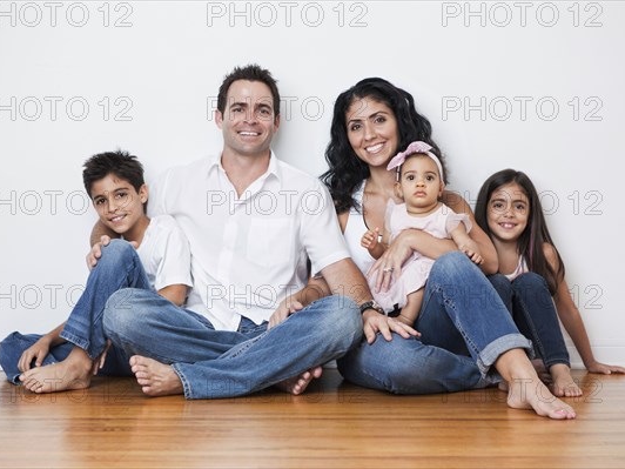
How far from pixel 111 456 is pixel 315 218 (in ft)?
3.85

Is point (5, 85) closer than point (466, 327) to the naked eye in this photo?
No

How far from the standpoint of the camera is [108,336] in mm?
2236

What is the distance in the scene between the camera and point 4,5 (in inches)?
112

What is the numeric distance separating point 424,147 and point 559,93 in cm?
73

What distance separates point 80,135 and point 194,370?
113cm

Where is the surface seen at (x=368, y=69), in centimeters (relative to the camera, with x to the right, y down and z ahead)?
(20, -60, 283)

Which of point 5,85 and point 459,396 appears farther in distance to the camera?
point 5,85

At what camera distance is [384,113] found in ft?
8.64

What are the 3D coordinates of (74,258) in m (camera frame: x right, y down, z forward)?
(-0.87, 0.09, 2.85)

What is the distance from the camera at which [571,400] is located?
7.17 ft

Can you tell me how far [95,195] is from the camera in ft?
8.73

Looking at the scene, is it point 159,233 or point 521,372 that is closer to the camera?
point 521,372

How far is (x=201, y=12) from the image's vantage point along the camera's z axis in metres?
2.83

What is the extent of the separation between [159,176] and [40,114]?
0.52 meters

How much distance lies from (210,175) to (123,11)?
738 millimetres

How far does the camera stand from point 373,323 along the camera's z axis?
7.38 ft

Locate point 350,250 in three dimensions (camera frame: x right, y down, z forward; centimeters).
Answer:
(13, 6, 264)

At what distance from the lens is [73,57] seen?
2.84 metres

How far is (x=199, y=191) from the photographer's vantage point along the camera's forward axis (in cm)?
261

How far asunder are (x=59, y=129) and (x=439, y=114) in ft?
4.57
